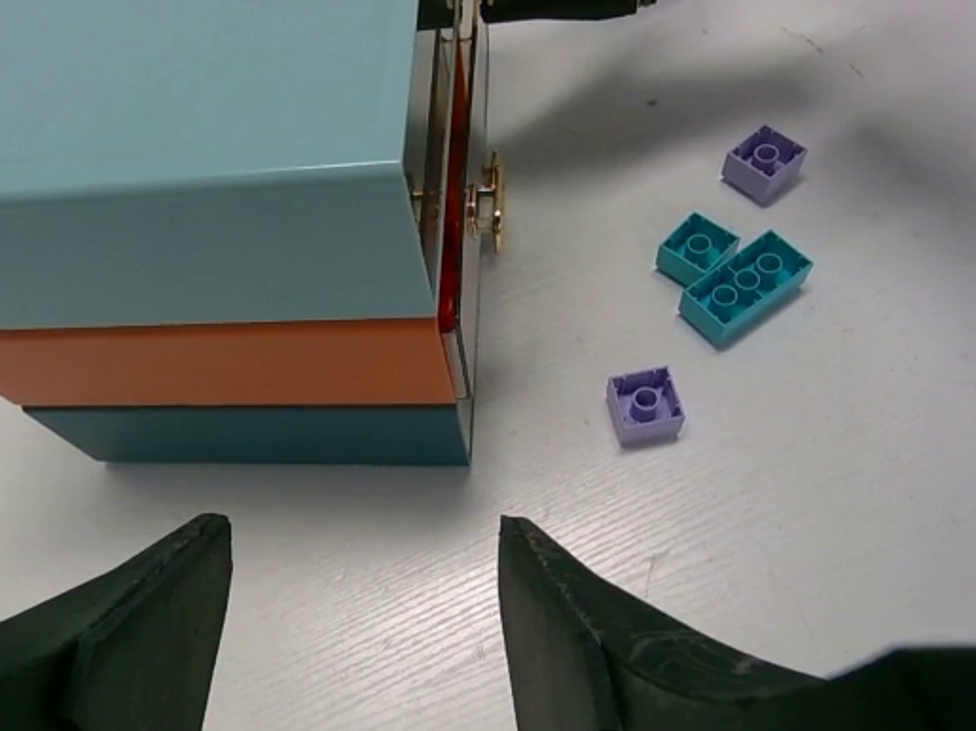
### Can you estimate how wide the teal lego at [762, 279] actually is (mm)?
36 mm.

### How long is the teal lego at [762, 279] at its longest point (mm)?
71 mm.

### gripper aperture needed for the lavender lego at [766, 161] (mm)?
38 mm.

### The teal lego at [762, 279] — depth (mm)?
411 mm.

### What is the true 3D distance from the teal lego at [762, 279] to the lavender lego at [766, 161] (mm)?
80 mm.

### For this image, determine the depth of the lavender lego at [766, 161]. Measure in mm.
434 mm.

